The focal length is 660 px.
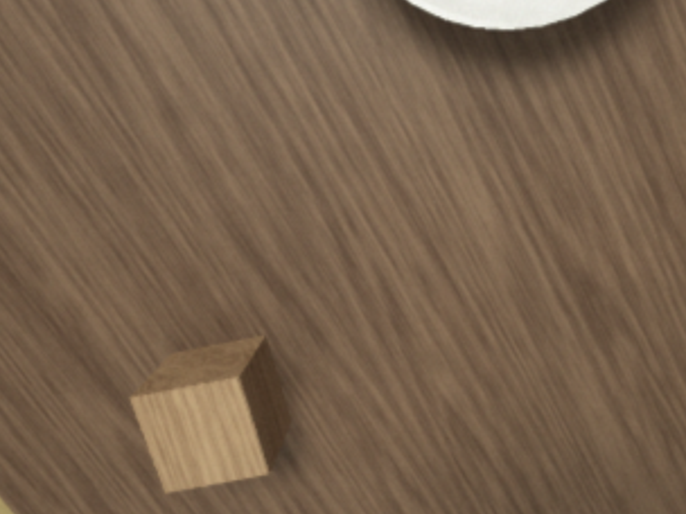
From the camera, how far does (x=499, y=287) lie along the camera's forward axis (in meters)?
0.371

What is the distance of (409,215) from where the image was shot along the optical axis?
367 mm

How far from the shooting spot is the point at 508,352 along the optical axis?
0.381 meters

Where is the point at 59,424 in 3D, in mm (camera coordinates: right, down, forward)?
(-171, 104, 431)

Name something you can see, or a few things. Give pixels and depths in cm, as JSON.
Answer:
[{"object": "cube", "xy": [213, 415], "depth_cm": 35.0}]

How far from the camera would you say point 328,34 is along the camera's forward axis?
1.142ft

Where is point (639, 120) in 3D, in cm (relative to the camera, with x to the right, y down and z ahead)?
(16.0, -7.4, 33.7)

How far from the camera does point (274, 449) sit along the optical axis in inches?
14.57

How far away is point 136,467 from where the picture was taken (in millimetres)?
433

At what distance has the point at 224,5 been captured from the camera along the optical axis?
0.352 metres

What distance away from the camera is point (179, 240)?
0.389 meters
